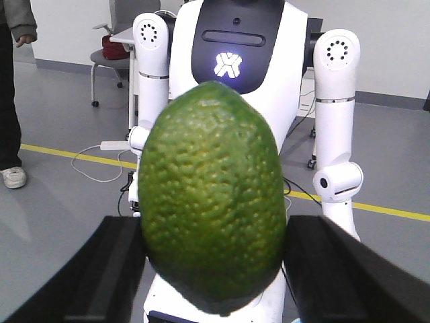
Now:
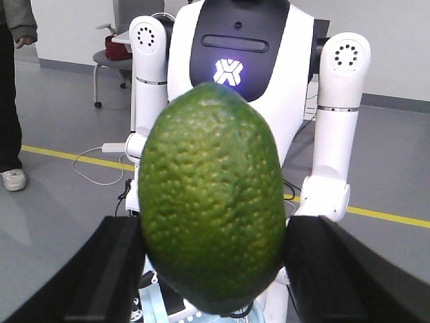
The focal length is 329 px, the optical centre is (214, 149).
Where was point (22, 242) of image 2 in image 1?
[23, 238]
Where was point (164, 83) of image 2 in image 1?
[166, 77]
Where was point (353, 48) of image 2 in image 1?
[342, 43]
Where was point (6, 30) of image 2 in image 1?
[6, 29]
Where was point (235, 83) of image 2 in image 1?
[234, 76]
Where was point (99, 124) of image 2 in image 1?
[96, 123]
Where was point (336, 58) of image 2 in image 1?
[328, 54]
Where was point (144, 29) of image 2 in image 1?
[147, 25]
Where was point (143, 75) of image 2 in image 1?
[146, 69]
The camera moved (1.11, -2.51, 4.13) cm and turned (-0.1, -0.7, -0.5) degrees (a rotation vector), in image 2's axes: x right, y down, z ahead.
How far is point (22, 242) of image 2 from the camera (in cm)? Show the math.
Same point in image 1: (23, 238)
Lens distortion: small
With the camera's turn undone = (23, 238) rotated by (0.1, 0.7, 0.5) degrees = (28, 235)
Disparity in y = 235 - 242 = -7 px, too small to triangulate
Depth: about 172.2 cm
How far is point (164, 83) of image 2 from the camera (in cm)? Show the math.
Same point in image 1: (166, 77)
Lens distortion: small
With the camera's turn undone = (166, 77) rotated by (0.1, 0.7, 0.5) degrees = (171, 76)
Disparity in x = 171 - 164 = 7 px, too small to triangulate
Depth: about 83.1 cm
